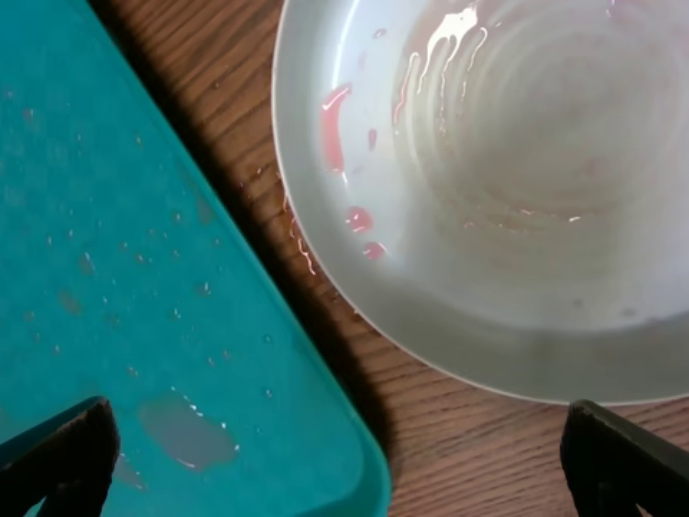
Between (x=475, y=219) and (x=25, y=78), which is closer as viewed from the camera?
(x=475, y=219)

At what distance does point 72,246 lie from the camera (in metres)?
0.219

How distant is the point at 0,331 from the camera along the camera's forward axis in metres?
0.248

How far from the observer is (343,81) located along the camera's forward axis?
0.521ft

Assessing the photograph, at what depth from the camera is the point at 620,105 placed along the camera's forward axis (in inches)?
5.69

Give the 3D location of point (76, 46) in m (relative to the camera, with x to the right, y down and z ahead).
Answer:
(-0.112, -0.089, 0.191)

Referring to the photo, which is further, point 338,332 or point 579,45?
point 338,332

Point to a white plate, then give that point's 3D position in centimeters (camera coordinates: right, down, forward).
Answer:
(557,201), at (7.1, -1.9, 15.7)

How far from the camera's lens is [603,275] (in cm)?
15.9

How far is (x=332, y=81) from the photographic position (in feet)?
0.519

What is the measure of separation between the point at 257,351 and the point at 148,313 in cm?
5.7

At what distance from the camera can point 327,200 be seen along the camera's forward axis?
167 mm

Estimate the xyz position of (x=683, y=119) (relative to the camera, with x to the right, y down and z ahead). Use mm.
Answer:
(103, -42, 141)

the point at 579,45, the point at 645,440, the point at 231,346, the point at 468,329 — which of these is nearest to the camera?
the point at 645,440

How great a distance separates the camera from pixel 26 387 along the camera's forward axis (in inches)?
10.02

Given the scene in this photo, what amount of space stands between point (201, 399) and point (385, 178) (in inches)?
5.56

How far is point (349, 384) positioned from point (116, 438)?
12.2 centimetres

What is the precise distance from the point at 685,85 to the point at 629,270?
5.9 centimetres
